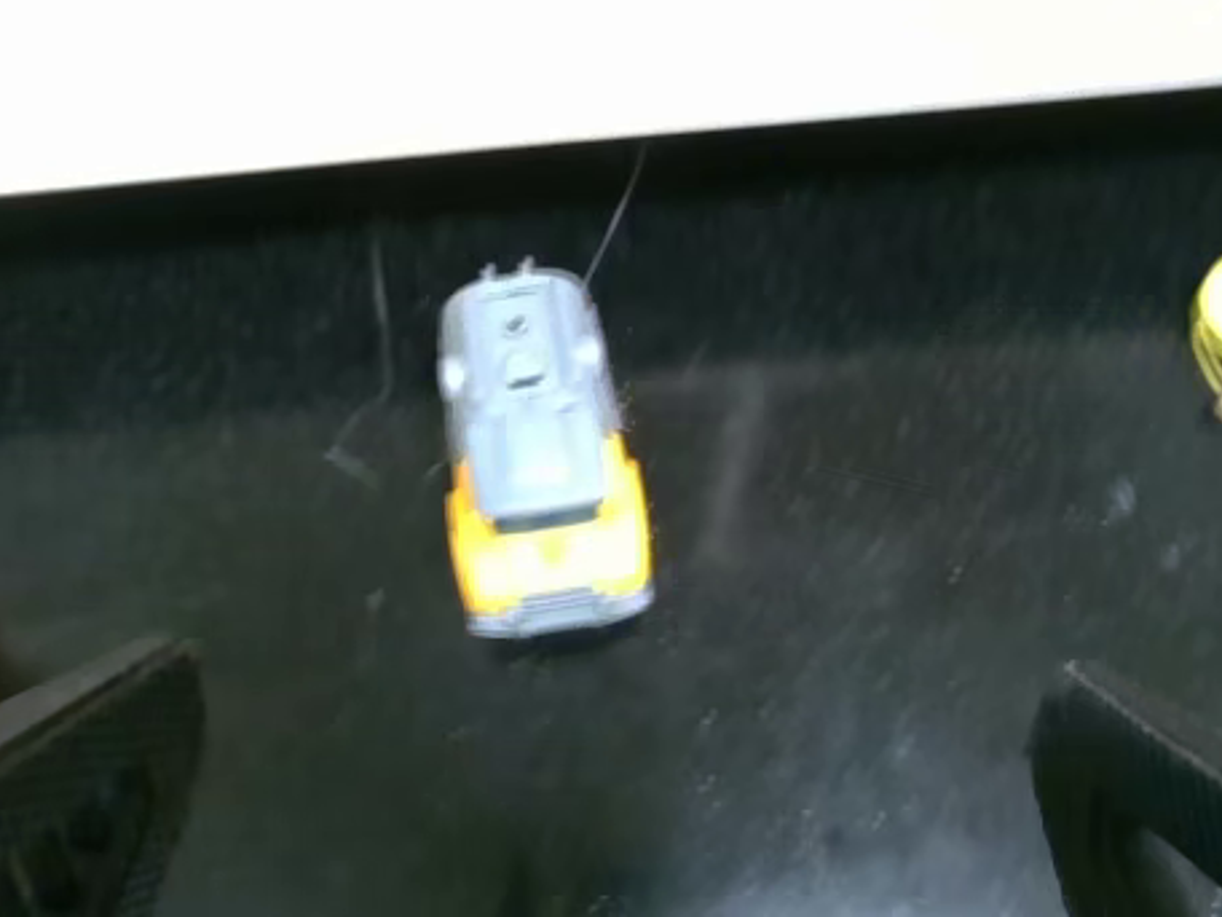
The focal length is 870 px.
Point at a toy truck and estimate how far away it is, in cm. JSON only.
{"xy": [548, 497], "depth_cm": 24.2}
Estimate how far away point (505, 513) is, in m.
0.243
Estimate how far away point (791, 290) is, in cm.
35.1
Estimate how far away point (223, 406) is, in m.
0.337
